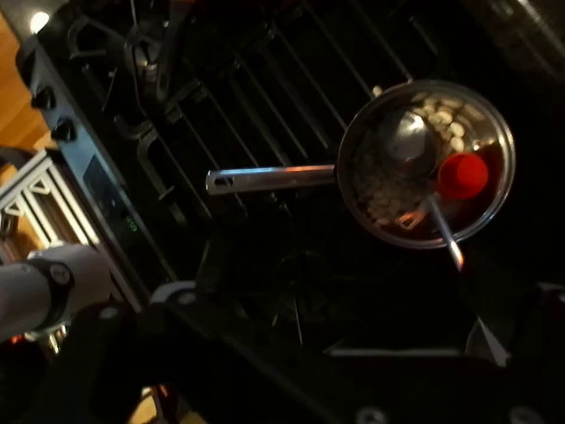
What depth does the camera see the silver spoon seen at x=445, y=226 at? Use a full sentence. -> In this image, the depth of the silver spoon seen at x=445, y=226 is roughly 49.0 centimetres.
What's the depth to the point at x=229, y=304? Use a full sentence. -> From where the picture was taken, the point at x=229, y=304 is about 65.2 centimetres away.
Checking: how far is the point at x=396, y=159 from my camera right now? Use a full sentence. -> Seen from the camera, the point at x=396, y=159 lies at a depth of 54.8 centimetres.
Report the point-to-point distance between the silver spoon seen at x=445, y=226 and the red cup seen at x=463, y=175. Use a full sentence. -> Going straight from the silver spoon seen at x=445, y=226 to the red cup seen at x=463, y=175 covers 6.8 centimetres.
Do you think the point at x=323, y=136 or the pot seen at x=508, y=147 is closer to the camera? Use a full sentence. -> Comparing the point at x=323, y=136 with the pot seen at x=508, y=147, the nearer to the camera is the pot seen at x=508, y=147.
